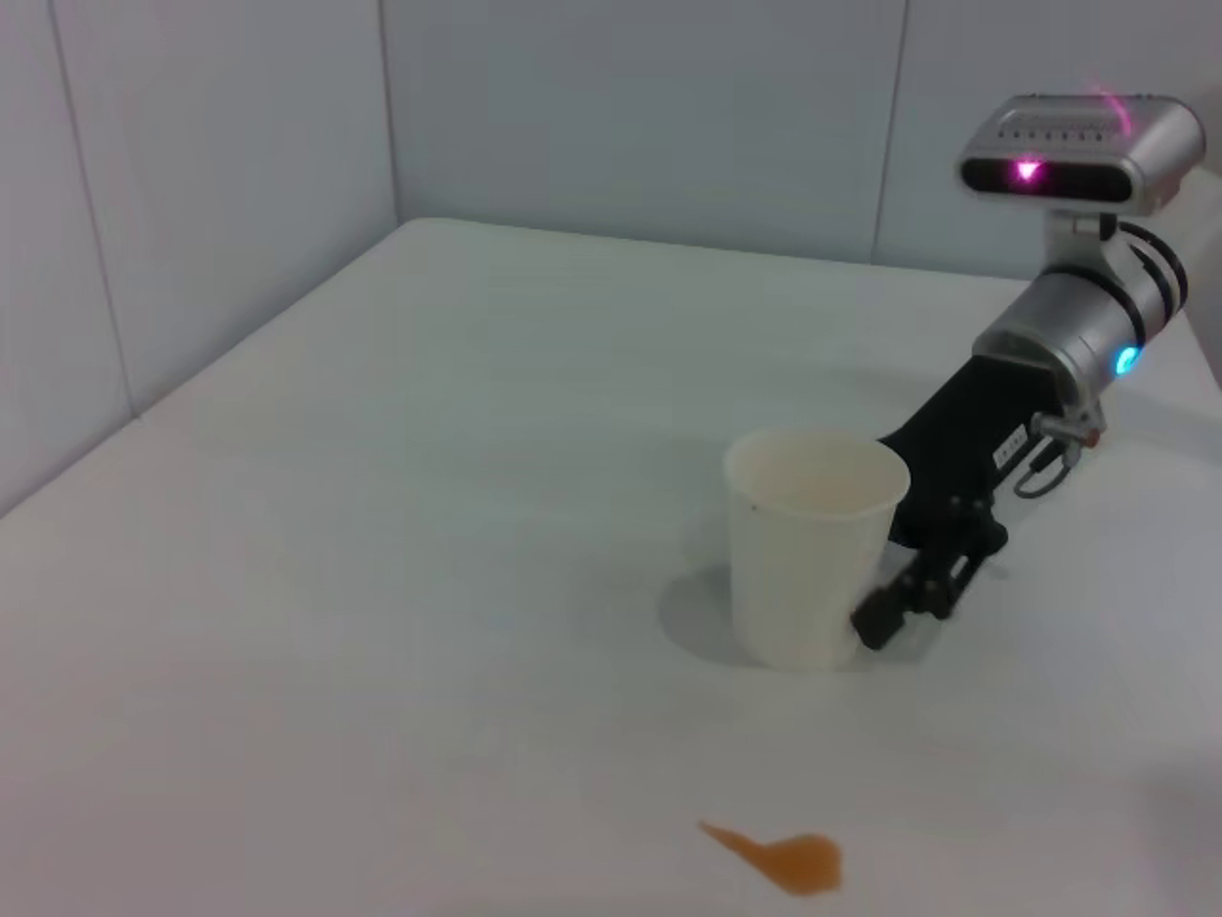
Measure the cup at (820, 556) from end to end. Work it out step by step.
Physical size: about 9.6 cm
Edges: (814, 431), (827, 670)
Size in pixels = sqrt((827 - 814)^2 + (670 - 431)^2) = 239 px
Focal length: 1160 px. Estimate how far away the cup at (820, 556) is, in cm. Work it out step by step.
Distance = focal length * physical size / size in pixels = 1160 * 9.6 / 239 = 46.6 cm
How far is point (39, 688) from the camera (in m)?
0.440
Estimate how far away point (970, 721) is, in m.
0.445
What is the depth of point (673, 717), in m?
0.439
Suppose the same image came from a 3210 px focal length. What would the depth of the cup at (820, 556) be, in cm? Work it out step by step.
Distance = focal length * physical size / size in pixels = 3210 * 9.6 / 239 = 128.9 cm
